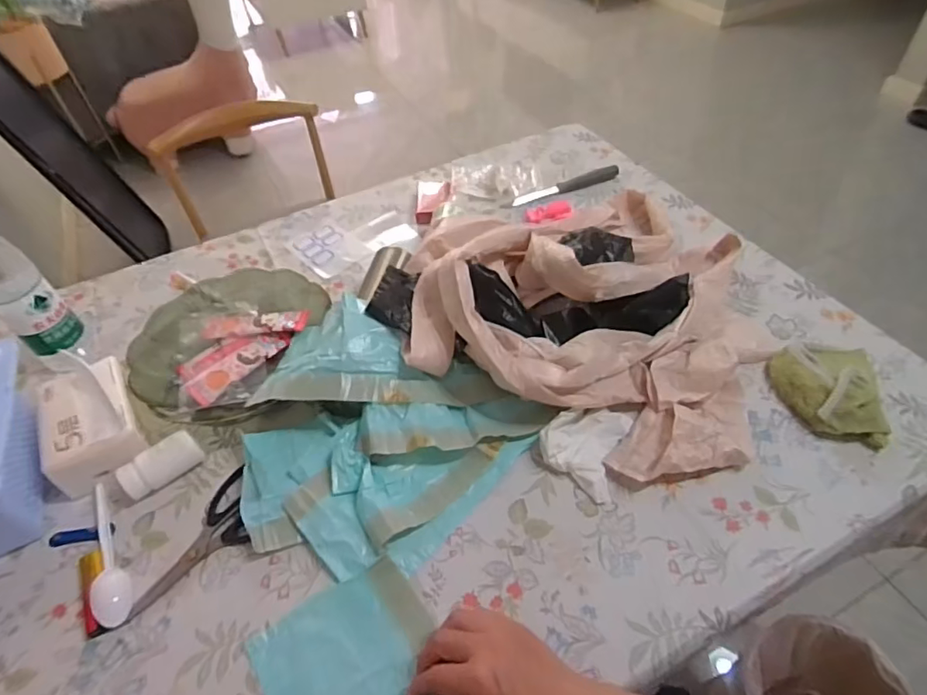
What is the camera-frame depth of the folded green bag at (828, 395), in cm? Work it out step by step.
Edges: (770, 385), (878, 385)
Real size across the line of sight ≈ 12.1 cm
Apparent size = 878 - 770 = 108 px
Focal length ≈ 540 px
Distance from the camera = focal length * real size / apparent size = 540 * 12.1 / 108 = 60.5 cm
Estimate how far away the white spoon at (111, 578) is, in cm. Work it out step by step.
Edges: (102, 483), (102, 627)
Real size across the line of sight ≈ 14.2 cm
Apparent size = 627 - 483 = 144 px
Distance from the camera = focal length * real size / apparent size = 540 * 14.2 / 144 = 53.2 cm
